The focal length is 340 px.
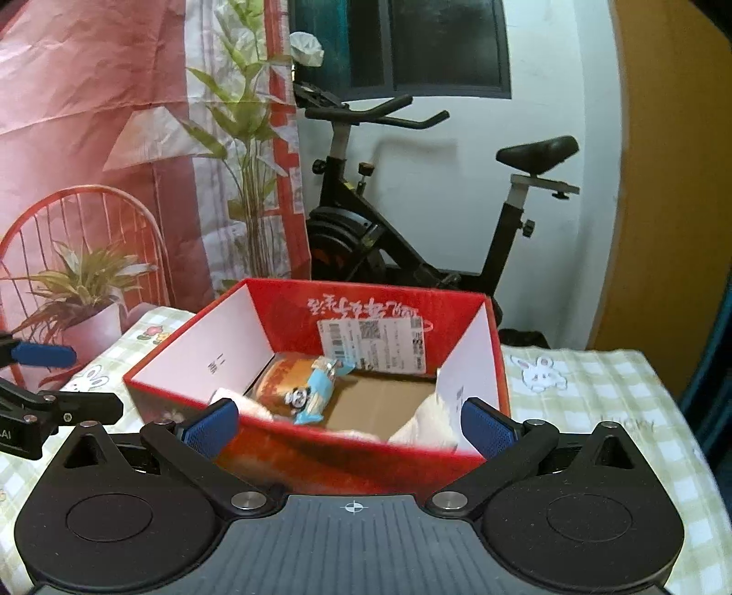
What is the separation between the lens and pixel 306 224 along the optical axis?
1.174 metres

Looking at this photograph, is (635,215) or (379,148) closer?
(635,215)

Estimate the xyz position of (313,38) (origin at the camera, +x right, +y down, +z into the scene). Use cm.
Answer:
(-16.8, -127.8, 115.6)

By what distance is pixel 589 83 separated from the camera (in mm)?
685

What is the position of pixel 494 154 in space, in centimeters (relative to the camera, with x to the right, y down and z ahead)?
(51.0, -58.8, 103.8)

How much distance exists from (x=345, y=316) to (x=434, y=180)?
0.979 meters

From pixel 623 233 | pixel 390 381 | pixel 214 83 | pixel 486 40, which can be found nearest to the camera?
pixel 390 381

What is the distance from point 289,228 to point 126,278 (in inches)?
21.08

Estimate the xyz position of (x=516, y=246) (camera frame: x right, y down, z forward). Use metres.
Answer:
(0.615, -0.276, 1.142)

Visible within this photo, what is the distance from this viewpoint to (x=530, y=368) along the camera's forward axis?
1.461 feet

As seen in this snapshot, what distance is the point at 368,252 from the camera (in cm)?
110.8

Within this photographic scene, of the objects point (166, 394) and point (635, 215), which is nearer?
point (166, 394)

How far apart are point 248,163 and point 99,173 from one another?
41.8 centimetres

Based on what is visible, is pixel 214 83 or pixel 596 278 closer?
pixel 214 83

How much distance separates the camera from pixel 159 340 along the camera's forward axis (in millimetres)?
549

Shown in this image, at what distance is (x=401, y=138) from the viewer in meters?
1.170

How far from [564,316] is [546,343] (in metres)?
0.132

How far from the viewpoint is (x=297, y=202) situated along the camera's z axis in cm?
101.6

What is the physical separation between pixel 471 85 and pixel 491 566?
1458 millimetres

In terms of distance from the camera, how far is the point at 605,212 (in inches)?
26.26

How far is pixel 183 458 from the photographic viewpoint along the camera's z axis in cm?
6.6

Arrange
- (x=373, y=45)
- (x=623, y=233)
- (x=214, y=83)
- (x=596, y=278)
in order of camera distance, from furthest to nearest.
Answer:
1. (x=373, y=45)
2. (x=596, y=278)
3. (x=214, y=83)
4. (x=623, y=233)

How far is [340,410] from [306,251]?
0.789m
